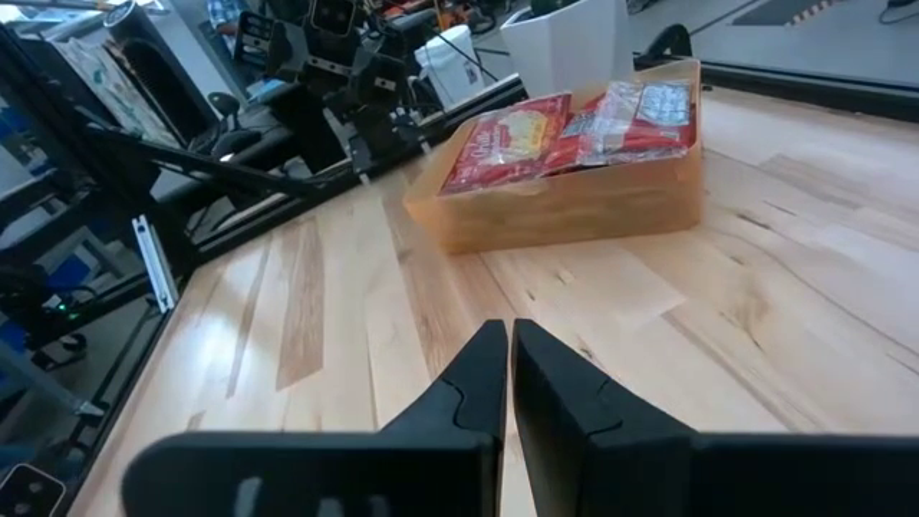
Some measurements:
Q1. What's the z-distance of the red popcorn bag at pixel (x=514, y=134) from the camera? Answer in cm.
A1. Around 43.1 centimeters.

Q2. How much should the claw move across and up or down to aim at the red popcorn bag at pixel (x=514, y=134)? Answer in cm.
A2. 3.9 centimeters to the right, then 1.3 centimeters up.

